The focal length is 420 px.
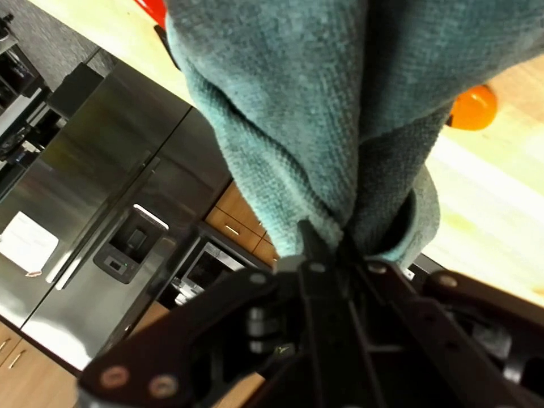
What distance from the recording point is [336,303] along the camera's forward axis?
0.103 m

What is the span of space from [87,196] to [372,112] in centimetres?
219.5

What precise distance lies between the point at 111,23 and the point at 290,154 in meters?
0.348

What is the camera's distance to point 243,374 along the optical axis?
0.116 metres

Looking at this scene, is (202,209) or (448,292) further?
(202,209)

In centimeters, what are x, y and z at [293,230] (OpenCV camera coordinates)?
(0.8, 1.0, 15.8)

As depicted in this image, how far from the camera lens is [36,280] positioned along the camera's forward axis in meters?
1.993

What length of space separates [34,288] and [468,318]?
7.440 feet

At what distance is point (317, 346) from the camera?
87 millimetres

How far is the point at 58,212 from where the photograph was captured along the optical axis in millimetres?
2066

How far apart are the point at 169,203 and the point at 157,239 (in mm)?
200

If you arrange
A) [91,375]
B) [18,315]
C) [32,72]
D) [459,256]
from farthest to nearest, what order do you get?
[32,72] → [18,315] → [459,256] → [91,375]

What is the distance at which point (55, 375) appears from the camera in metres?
2.150

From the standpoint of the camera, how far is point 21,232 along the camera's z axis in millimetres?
2026

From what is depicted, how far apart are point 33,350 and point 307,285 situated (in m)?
2.525

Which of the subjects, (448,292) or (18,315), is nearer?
(448,292)

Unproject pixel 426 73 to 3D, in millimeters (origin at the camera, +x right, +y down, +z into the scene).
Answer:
(47, -39, 129)

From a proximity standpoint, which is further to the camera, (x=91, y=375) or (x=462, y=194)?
(x=462, y=194)

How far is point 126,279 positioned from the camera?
2.065 m

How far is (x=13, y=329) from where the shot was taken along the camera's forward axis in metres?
2.159

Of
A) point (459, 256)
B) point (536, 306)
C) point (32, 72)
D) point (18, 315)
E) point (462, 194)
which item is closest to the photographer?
point (536, 306)

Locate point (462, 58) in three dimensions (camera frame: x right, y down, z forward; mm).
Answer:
(55, -42, 124)

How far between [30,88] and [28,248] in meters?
4.027
